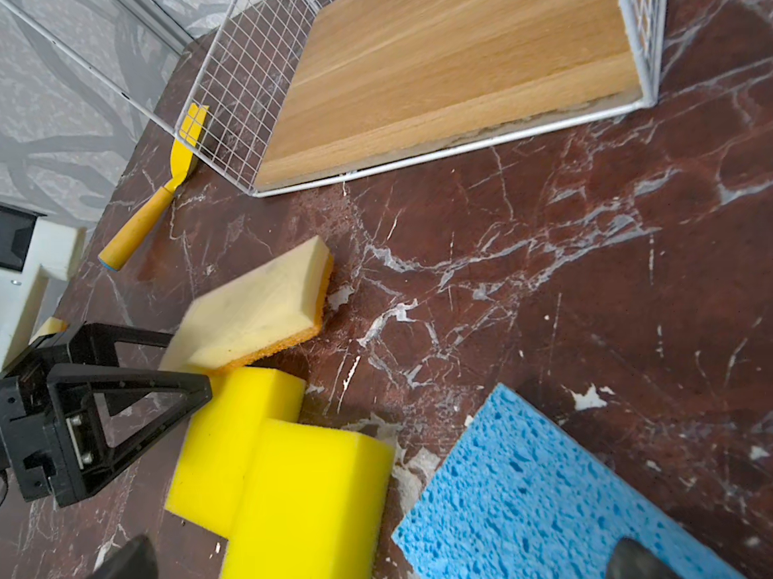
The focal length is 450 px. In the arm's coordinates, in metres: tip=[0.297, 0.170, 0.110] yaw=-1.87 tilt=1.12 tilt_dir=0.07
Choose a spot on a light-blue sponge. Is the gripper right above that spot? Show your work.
Light-blue sponge: at (534, 534)
Where the gripper would land: (522, 565)
Gap right in the image ≈ 0.006 m
Gap up in the image ≈ 0.009 m
Image right, in the arm's axes = (cos(yaw), sin(yaw)) = (cos(-1.87), sin(-1.87)) = (-0.295, -0.956)
Image up, in the arm's axes = (-sin(yaw), cos(yaw)) = (0.956, -0.295)
Move = gap right * image right + gap up * image up = 0.006 * (-0.295, -0.956) + 0.009 * (0.956, -0.295) = (0.007, -0.008) m
Target = tip + move = (0.297, 0.170) + (0.007, -0.008) = (0.304, 0.162) m
Distance to move = sqrt(0.007^2 + (-0.008)^2) = 0.011 m
Lined up (within 0.02 m)? 0.011 < 0.02, so yes
